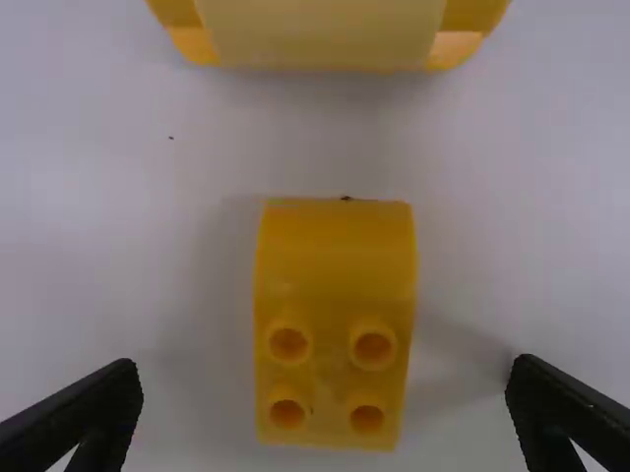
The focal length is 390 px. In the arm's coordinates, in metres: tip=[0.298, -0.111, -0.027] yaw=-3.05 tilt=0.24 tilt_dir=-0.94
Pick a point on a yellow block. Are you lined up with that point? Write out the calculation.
Yellow block: pixel (336, 325)
Where the gripper would land: (325, 379)
Offset right in the picture ≈ 0.004 m
Offset up in the picture ≈ 0.022 m
Picture right, in the arm's axes = (cos(yaw), sin(yaw)) = (cos(-3.05), sin(-3.05)) = (-0.996, -0.091)
Picture up, in the arm's axes = (-sin(yaw), cos(yaw)) = (0.091, -0.996)
Move = offset right × picture right + offset up × picture up = 0.004 × (-0.996, -0.091) + 0.022 × (0.091, -0.996) = (-0.002, -0.022) m
Target = tip + move = (0.298, -0.111) + (-0.002, -0.022) = (0.296, -0.133) m
Distance to move = √((-0.002)² + (-0.022)²) = 0.022 m
Lined up (within 0.02 m)? 0.022 ≥ 0.02, so no
